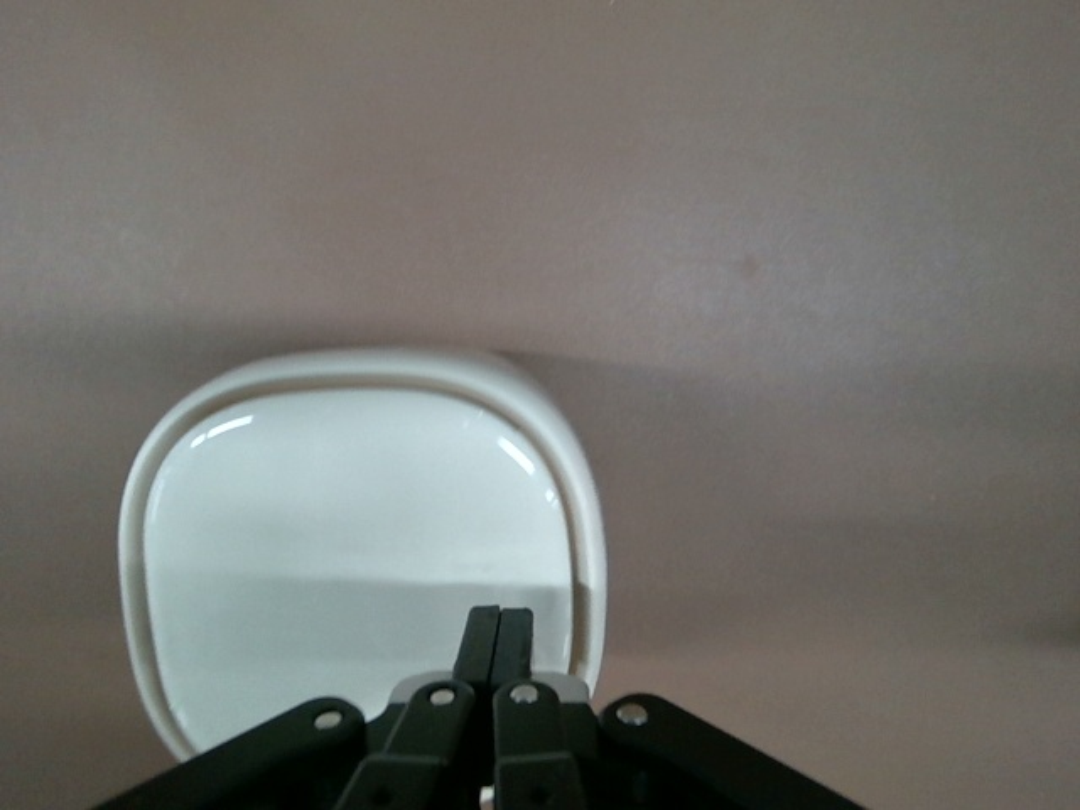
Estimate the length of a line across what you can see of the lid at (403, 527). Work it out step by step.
Physical size ≈ 13.1 cm
Edges: (122, 576), (594, 495)
Size in the image = √((594 − 122)² + (576 − 495)²) = 479 px
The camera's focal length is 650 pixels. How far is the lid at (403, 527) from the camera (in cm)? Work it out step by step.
Depth = focal length × physical size ÷ size in the image = 650 × 13.1 ÷ 479 = 17.8 cm
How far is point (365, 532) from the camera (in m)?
0.174
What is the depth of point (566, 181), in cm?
28.6
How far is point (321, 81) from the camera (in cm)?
27.8
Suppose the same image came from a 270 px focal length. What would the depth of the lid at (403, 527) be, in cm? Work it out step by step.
Depth = focal length × physical size ÷ size in the image = 270 × 13.1 ÷ 479 = 7.4 cm
